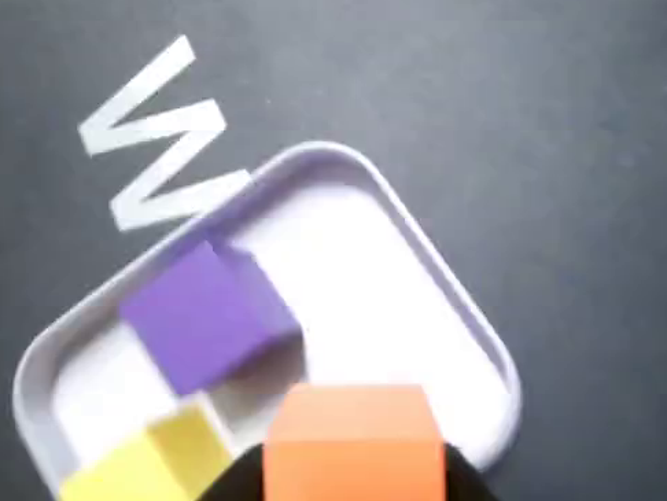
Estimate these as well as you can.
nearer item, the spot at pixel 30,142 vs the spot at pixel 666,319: the spot at pixel 666,319
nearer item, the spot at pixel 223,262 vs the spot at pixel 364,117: the spot at pixel 223,262
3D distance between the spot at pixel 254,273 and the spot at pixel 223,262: 1.7cm
